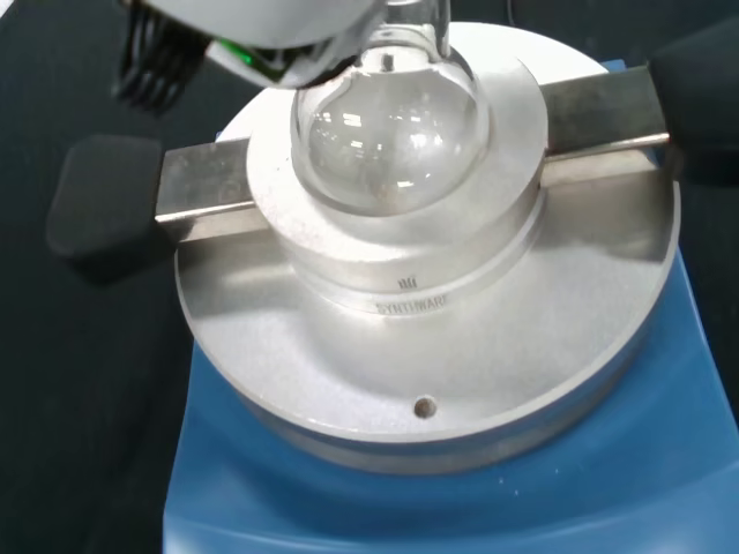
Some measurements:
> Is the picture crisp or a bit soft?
A bit soft
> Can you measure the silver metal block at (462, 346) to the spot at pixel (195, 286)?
0.084 metres.
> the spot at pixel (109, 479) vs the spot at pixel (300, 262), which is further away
The spot at pixel (109, 479).
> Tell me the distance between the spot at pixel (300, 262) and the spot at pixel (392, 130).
0.045 metres.
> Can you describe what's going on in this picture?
A round glass flask sits in a silver metal block on top of a blue piece of equipment that looks like a laboratory hotplate. The block has a black-ended metal handle on each side, and part of a white and black device reaches in from the top. The surroundings are dark.
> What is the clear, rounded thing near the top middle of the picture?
A round-bottom glass flask
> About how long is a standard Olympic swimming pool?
50 metres
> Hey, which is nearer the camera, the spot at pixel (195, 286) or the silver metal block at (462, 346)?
The silver metal block at (462, 346).
